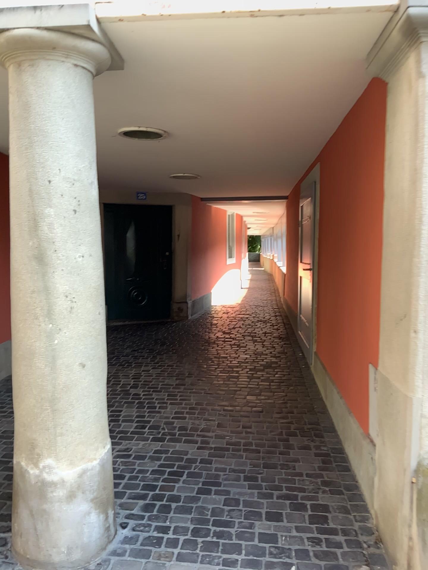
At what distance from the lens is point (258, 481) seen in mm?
2658

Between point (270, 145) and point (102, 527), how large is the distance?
10.3ft

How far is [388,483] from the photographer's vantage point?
1.98m

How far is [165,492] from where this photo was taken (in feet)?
8.30

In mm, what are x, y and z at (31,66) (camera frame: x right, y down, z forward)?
(-718, -847, 1848)

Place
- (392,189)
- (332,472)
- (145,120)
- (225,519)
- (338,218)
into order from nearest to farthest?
(392,189), (225,519), (332,472), (145,120), (338,218)

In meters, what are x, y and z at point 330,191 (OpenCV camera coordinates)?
(0.93, -0.75, 3.84)

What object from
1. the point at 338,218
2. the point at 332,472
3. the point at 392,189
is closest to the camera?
the point at 392,189

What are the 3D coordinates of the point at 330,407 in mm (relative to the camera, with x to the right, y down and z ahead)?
(884, 955, 3635)

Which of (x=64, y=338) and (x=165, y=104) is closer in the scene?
(x=64, y=338)

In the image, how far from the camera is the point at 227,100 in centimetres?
278

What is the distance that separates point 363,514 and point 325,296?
2053 millimetres

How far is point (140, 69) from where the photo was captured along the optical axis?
2289 mm

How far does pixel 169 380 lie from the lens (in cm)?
442

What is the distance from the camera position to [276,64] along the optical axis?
7.37 feet

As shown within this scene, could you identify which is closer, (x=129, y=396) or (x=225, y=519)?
(x=225, y=519)

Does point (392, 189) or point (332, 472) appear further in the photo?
point (332, 472)

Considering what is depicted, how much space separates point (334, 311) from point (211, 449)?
1427mm

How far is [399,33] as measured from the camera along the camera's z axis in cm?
181

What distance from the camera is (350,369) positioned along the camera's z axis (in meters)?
2.98

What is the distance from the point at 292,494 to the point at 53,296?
1631 mm

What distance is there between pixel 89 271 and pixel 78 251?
0.10 metres

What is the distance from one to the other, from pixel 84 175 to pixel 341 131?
2.07 m
